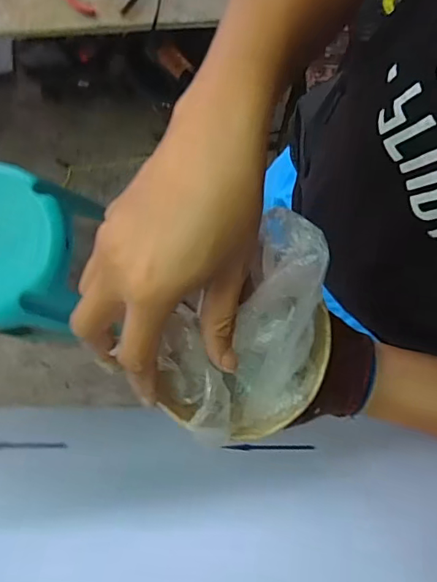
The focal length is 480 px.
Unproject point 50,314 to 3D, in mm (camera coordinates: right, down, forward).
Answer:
(-298, 32, 866)

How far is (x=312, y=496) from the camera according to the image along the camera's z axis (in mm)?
936

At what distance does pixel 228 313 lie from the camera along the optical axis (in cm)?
27.7

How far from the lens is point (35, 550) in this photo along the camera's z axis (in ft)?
2.62

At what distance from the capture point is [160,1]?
76.3 cm

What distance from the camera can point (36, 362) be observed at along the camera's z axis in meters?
1.50

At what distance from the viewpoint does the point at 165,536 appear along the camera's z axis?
825 millimetres

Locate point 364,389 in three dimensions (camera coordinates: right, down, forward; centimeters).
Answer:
(11.8, 7.4, 40.8)

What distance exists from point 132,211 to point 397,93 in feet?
0.54

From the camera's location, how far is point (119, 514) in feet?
2.85

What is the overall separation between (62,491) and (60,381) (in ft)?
1.82

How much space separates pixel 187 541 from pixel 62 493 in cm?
27.8

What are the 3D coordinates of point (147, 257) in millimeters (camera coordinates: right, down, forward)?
(-36, -19, 241)

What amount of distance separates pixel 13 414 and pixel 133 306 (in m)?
1.34

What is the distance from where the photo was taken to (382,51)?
28.8 cm

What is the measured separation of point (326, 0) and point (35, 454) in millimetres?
1150

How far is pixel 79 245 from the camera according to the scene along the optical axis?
1.27 metres
